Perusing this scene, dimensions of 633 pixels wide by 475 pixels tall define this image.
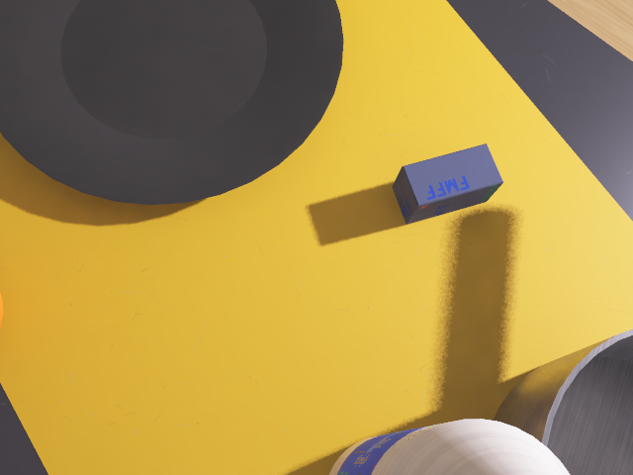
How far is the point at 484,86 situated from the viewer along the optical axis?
51.1 centimetres

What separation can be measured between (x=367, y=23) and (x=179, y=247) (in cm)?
22.9

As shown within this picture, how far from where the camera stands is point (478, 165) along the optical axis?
44.8 cm

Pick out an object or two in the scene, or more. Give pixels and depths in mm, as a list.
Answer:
- box [446,183]: 442 mm

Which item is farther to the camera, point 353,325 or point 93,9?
point 93,9

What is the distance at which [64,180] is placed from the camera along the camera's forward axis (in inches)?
17.25

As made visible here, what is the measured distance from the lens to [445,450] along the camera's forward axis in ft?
0.75

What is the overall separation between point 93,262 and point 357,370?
18.9 cm

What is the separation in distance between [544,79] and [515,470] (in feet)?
1.26

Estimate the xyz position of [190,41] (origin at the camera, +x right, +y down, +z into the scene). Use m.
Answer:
(-0.095, -0.147, 0.498)

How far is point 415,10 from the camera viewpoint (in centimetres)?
52.8

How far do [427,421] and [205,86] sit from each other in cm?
28.0

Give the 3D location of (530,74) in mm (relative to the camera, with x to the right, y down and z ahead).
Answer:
(164, -125, 519)

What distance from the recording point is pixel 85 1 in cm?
50.1

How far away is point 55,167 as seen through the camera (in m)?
0.44

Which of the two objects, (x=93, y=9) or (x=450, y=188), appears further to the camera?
(x=93, y=9)

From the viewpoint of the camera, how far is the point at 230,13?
1.668 feet
